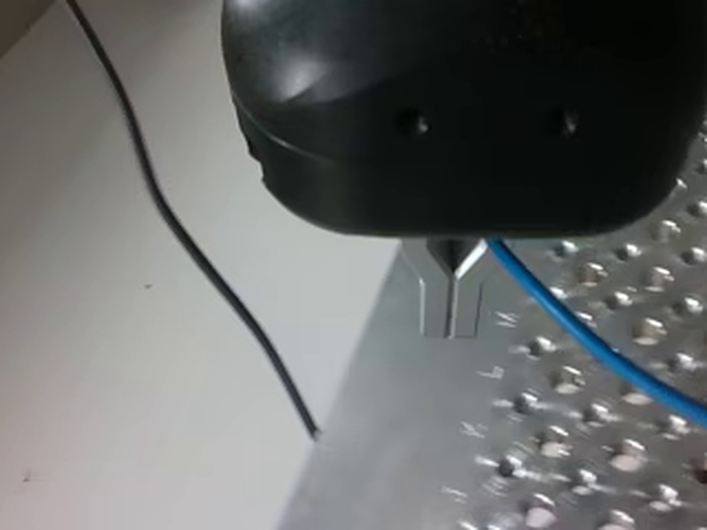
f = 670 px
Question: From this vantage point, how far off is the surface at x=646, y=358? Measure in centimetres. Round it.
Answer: Around 19 centimetres.

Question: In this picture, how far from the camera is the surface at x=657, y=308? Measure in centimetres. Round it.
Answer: Around 20 centimetres.

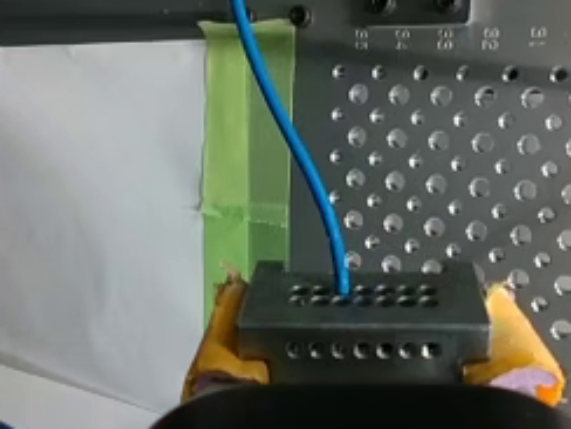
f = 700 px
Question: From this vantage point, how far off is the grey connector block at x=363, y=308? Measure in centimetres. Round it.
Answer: Around 12 centimetres.

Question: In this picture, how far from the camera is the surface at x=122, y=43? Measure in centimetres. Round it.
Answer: Around 39 centimetres.

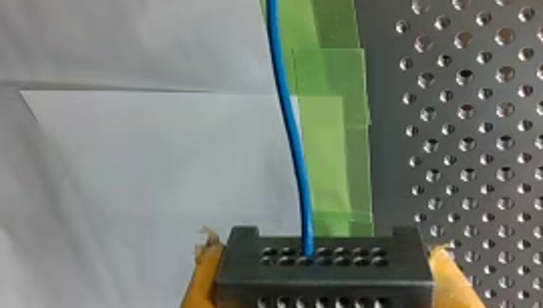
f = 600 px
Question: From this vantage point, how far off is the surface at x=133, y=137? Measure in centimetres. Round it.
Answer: Around 41 centimetres.

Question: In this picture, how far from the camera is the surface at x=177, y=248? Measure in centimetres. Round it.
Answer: Around 46 centimetres.

